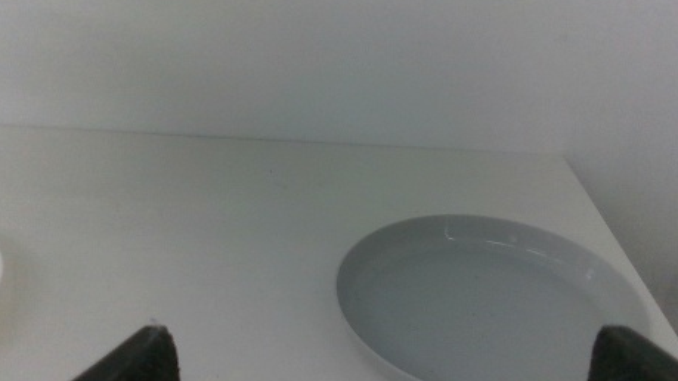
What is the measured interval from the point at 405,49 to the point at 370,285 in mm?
256

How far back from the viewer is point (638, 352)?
102mm

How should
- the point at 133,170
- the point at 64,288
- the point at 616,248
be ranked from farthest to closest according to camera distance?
1. the point at 133,170
2. the point at 616,248
3. the point at 64,288

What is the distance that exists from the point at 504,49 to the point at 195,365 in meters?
0.39

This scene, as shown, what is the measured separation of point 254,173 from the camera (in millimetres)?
566

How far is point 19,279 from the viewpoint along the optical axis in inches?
16.33

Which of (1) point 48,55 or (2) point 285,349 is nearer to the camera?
(2) point 285,349

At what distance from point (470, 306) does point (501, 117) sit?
263 mm

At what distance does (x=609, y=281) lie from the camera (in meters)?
0.43

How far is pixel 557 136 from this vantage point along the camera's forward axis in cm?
63.2

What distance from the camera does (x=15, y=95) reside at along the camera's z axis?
0.63 m

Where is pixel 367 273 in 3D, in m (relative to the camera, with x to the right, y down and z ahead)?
(0.018, 0.054, 0.433)

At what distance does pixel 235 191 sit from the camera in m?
0.54

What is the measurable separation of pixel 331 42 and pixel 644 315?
0.34 meters

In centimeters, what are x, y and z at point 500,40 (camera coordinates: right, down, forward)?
(14.2, -13.2, 59.1)

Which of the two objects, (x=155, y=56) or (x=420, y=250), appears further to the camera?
(x=155, y=56)

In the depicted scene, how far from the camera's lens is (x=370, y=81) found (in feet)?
2.00

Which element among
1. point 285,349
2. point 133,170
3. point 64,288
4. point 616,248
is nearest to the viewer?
point 285,349

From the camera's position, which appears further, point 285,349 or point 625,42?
point 625,42

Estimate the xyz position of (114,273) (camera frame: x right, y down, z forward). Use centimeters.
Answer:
(-14.3, 5.3, 42.8)

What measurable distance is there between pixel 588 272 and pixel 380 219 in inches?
6.13

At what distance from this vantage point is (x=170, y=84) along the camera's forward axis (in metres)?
0.62

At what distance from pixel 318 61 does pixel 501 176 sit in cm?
19.4
